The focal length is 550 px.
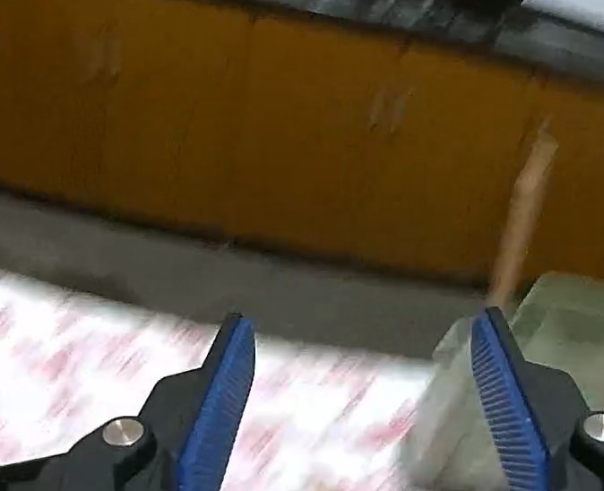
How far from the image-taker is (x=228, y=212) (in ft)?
5.192

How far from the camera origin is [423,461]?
1.050ft

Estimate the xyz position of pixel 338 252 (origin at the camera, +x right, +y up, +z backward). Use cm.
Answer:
(10.5, -2.0, -161.8)

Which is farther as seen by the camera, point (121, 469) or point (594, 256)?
point (594, 256)

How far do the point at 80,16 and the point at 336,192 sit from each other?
86.0 cm

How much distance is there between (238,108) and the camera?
1412mm

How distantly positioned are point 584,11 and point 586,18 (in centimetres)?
2.8

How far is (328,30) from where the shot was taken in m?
1.281

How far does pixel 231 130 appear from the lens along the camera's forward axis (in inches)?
56.88

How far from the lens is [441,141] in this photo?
140.1 centimetres

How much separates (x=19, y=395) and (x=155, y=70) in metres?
1.184

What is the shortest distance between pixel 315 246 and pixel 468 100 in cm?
60.1

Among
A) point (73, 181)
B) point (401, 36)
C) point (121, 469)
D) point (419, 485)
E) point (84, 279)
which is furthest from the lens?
point (73, 181)

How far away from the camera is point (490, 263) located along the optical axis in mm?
1588

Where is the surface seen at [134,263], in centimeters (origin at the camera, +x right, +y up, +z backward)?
(-47.9, -5.9, -153.6)

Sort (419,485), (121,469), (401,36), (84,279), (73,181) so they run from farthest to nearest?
1. (73,181)
2. (84,279)
3. (401,36)
4. (419,485)
5. (121,469)

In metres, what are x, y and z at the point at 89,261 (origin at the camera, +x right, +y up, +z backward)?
(-0.609, -0.055, -1.504)

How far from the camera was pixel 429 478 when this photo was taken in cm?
32.9

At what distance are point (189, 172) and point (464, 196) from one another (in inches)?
30.32

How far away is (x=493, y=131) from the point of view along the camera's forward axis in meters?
1.372

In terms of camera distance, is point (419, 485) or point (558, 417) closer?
point (558, 417)

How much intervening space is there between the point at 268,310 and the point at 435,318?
18.91 inches

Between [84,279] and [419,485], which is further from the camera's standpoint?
[84,279]
